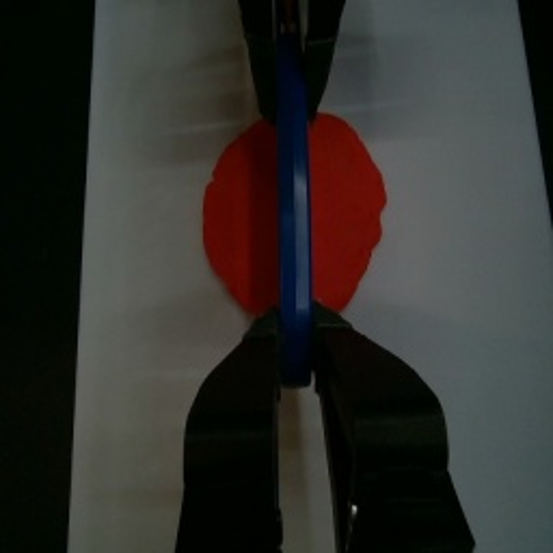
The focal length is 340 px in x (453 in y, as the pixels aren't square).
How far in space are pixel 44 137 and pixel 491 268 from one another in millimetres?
298

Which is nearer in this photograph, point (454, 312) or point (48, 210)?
point (454, 312)

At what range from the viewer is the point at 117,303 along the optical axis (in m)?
0.208

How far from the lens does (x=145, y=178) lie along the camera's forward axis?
221mm

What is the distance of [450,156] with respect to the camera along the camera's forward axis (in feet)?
0.656

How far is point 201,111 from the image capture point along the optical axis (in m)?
0.225

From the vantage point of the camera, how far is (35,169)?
0.235 meters

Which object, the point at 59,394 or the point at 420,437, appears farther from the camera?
the point at 59,394

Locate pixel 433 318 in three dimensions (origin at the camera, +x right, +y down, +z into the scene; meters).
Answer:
(0.085, 0.018, 0.186)

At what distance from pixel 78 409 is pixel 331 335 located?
17.1 cm

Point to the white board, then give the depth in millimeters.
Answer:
(154, 325), 203 millimeters

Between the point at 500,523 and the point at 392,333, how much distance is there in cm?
8.5

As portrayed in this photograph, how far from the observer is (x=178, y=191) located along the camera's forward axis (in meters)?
0.216

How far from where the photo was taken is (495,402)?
0.575 feet

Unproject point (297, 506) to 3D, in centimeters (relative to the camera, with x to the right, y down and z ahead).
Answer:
(0.9, 9.1, 17.6)

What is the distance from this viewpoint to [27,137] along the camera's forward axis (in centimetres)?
24.1

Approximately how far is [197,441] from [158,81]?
0.710 ft

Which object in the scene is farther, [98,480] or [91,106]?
[91,106]
